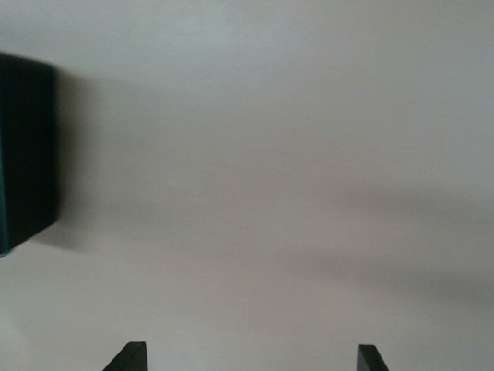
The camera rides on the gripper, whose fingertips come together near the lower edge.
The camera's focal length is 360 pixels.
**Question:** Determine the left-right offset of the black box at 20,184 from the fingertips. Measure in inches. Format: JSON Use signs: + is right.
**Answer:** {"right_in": -11.9}

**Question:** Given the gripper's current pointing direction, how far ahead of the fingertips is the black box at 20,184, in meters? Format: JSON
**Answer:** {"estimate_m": 0.278}

